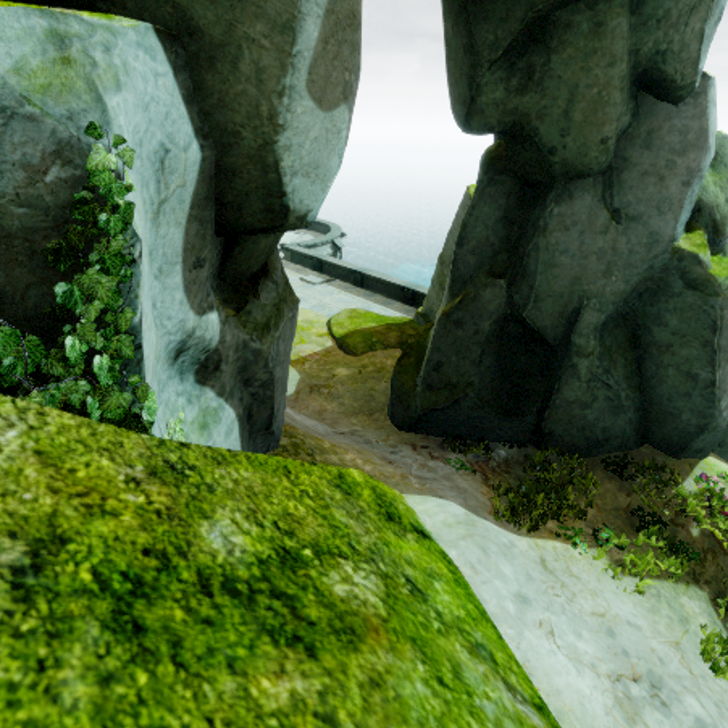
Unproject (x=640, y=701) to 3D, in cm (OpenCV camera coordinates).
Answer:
(378, 452, 734)

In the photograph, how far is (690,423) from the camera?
34.8ft

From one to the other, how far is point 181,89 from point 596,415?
10.1m

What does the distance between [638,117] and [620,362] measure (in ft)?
16.1

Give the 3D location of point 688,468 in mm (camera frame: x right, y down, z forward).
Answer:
(6996, 2198, 10970)

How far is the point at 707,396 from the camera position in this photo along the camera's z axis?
1016 centimetres

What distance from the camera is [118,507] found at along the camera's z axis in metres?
0.77

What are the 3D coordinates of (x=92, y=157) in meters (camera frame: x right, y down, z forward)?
(-1.57, -1.22, 3.00)

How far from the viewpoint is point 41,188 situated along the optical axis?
10.3 feet

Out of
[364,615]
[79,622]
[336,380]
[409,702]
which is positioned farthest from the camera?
[336,380]

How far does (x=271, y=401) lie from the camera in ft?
23.7

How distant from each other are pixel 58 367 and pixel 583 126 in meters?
8.71

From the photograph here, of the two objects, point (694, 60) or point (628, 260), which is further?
point (628, 260)

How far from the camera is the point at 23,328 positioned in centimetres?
345

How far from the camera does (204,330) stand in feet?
17.8

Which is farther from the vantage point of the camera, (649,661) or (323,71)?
(649,661)

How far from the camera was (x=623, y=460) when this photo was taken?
11.1 m

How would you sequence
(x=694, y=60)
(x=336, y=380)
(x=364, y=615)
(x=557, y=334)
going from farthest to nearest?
(x=336, y=380) → (x=557, y=334) → (x=694, y=60) → (x=364, y=615)

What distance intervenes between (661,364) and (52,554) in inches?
468

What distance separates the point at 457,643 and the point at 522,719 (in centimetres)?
14

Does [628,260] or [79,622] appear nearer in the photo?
[79,622]

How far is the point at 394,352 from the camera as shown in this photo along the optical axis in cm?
1725

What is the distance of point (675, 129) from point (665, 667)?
8.94m
